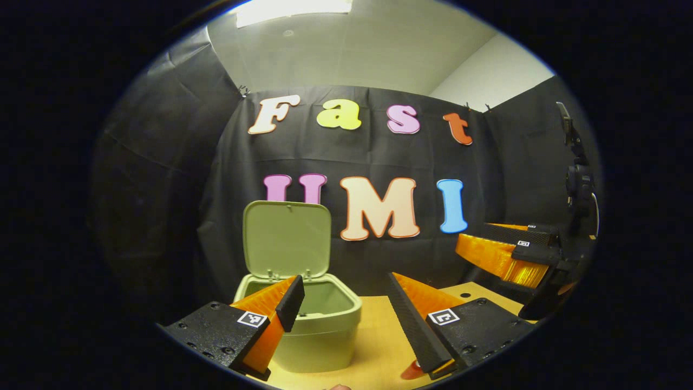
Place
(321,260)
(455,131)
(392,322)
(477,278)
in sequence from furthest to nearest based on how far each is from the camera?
(455,131) → (477,278) → (392,322) → (321,260)

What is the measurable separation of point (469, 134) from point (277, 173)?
1109mm

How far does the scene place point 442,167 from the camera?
29.27 inches

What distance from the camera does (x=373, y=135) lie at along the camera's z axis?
2.551 ft

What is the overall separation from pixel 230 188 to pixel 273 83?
2122 millimetres

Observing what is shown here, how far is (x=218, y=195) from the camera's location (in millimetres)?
681

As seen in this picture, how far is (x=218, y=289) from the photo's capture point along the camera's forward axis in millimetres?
587

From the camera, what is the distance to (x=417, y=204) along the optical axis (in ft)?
2.32

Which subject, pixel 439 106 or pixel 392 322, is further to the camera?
pixel 439 106

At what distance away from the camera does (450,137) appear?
782mm

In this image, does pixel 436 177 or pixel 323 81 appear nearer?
pixel 436 177

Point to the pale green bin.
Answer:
[325,330]

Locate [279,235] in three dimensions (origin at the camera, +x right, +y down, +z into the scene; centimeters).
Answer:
(-13.4, 8.7, 32.4)

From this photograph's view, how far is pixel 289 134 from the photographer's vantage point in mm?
759

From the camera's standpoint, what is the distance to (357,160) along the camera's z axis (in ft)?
2.44

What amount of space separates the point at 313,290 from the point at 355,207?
0.42 m

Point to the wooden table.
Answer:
(373,330)

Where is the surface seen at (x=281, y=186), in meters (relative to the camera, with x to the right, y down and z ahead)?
(-0.278, -0.056, 0.713)

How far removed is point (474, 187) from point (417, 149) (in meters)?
0.37
